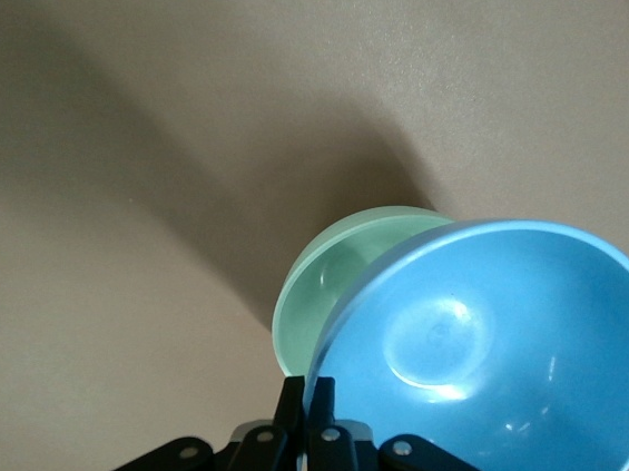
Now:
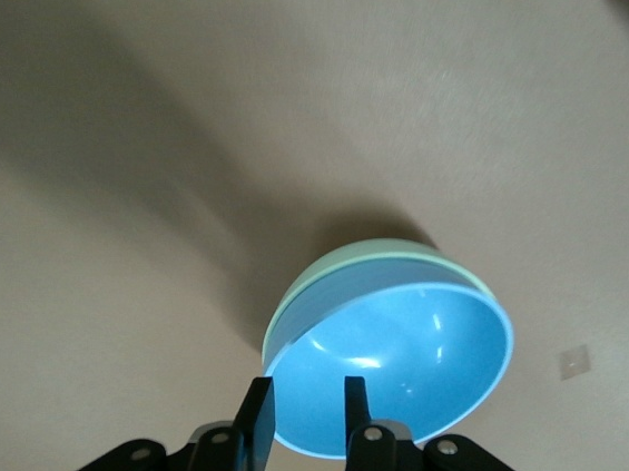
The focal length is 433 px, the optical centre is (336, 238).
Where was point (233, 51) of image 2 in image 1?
[238, 8]
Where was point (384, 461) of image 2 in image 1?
on the gripper
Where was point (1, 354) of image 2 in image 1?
out of view
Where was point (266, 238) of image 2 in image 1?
[269, 209]
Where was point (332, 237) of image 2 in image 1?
[336, 207]
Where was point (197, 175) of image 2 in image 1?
[198, 141]
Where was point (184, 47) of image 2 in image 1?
[186, 2]
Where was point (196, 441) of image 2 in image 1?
on the gripper
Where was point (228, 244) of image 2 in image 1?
[229, 215]
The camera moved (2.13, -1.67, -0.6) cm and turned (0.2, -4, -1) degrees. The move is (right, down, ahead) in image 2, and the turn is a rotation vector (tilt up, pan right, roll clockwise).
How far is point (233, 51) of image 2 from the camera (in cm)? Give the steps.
Match in image 1: (238, 8)
Lens distortion: small
Corrected for the turn = (238, 8) rotated by (-0.2, 4, 1) degrees = (273, 11)
Shift in x = 273 - 233 = 40 px
Pixels from centre = 273 - 336 = -63 px
Depth = (focal length * move right - pixels from centre * move ahead) / shift = (433 * 2.13 - (-63) * (-0.6)) / 40 = (922.29 - 37.8) / 40 = 884.49 / 40 = 22.1 cm
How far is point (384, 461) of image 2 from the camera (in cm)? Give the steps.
Match in image 1: it moves with the camera, so can't triangulate
Depth ≈ 10.4 cm
